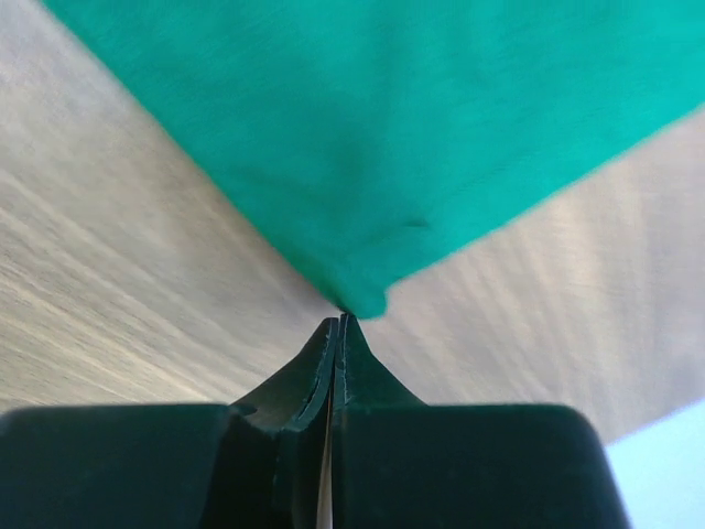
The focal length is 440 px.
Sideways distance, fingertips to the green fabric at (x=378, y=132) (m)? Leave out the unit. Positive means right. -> 0.012
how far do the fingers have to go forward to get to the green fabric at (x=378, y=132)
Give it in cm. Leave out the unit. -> 2.7
